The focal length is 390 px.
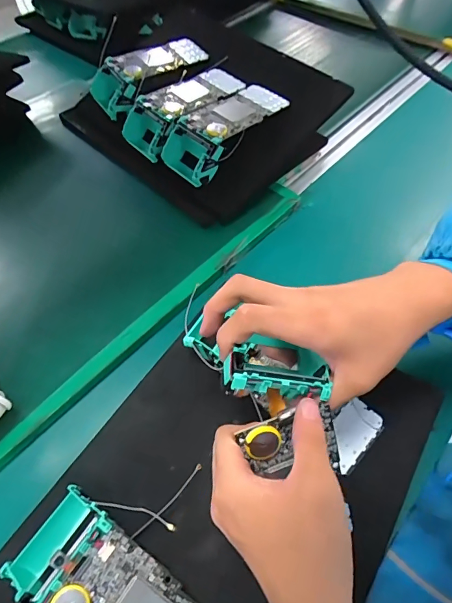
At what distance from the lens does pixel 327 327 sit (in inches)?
9.47

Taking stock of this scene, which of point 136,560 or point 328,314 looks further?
point 136,560

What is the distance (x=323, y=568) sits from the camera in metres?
0.20

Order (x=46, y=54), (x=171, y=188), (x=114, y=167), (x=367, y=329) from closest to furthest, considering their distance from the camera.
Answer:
(x=367, y=329) → (x=171, y=188) → (x=114, y=167) → (x=46, y=54)

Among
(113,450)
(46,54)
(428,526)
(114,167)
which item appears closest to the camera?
(113,450)

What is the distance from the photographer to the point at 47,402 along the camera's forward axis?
14.71 inches

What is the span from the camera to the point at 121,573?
267mm

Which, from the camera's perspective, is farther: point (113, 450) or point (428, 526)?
point (428, 526)

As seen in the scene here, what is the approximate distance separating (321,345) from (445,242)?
0.13 m

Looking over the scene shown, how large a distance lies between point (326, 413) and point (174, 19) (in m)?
0.85

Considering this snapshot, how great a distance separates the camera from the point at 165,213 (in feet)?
1.70

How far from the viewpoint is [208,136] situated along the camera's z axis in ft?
1.51

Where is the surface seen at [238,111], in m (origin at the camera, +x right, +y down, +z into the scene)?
(0.016, -0.240, 0.496)

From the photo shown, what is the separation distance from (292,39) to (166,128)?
2.293ft

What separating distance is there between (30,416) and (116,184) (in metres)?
0.33

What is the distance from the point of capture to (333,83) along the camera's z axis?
1.735ft

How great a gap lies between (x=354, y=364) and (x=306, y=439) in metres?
0.06

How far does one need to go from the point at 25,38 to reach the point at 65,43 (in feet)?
0.30

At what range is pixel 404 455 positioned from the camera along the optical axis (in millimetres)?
352

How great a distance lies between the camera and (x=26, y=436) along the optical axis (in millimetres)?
354

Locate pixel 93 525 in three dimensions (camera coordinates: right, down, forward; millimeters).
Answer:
(-93, 157, 275)

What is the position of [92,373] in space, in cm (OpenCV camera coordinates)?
(-13.4, 7.2, 39.3)

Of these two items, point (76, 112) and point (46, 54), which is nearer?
point (76, 112)
